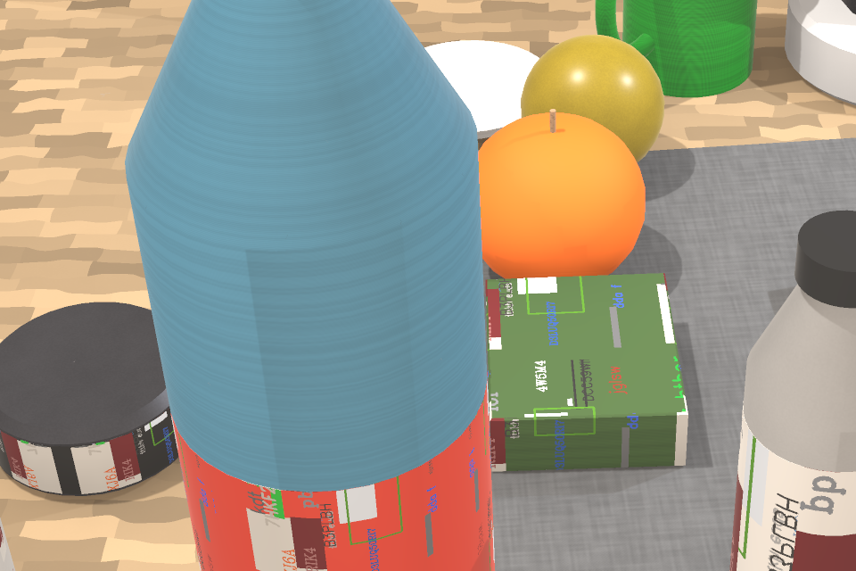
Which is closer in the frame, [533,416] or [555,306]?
[533,416]

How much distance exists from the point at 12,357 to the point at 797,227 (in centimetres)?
34.8

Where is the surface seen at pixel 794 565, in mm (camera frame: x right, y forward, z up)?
(116, 552, -88)

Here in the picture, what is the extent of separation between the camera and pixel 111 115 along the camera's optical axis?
895 millimetres

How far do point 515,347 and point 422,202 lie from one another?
0.930 ft

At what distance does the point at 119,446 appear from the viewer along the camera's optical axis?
660 mm

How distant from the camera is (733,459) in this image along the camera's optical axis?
671mm

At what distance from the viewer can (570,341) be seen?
0.688 m

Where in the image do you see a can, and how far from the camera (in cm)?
[85,401], 66.7 cm

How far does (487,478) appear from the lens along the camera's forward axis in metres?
0.491

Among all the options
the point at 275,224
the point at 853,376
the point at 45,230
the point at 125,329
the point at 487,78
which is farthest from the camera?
the point at 487,78

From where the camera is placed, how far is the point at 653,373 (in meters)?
0.670

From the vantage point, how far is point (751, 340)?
725mm

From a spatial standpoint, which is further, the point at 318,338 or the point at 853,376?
the point at 853,376

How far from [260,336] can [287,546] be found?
0.072m

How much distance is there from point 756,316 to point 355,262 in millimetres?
367

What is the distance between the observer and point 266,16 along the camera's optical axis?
39.1 cm

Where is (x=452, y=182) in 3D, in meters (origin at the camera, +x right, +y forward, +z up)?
(0.006, 0.416, 0.025)
